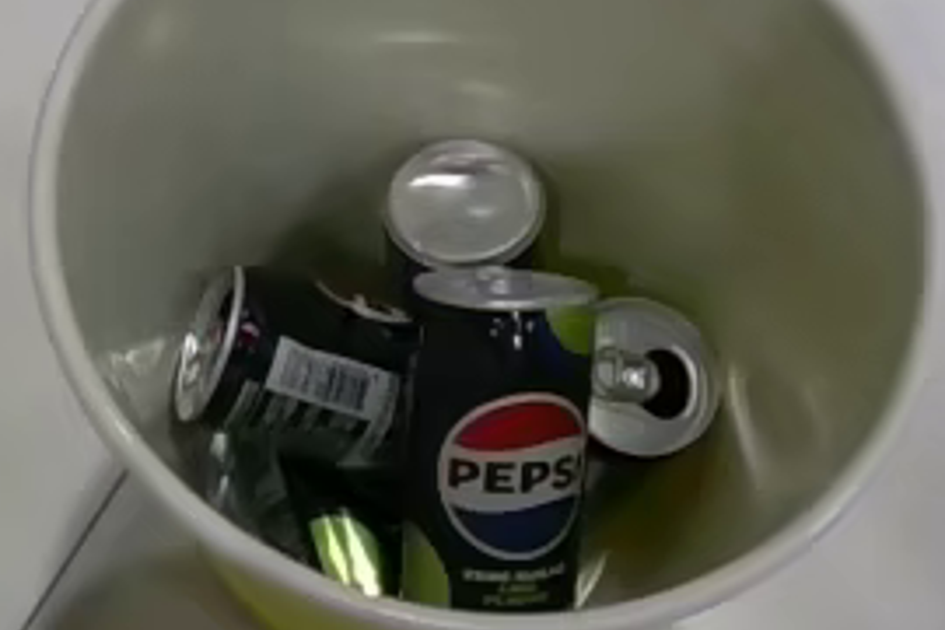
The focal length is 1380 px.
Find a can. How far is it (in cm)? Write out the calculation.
Position in the image: (498, 397)
Edges: (411, 435), (585, 446)
Size in the image = sqrt((585 - 411)^2 + (446 - 435)^2) = 174 px
Real size: about 4.8 cm
Distance = focal length * real size / size in the image = 1380 * 4.8 / 174 = 38.1 cm
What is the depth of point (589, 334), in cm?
38.1
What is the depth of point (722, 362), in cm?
41.6
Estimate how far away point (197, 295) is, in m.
0.409
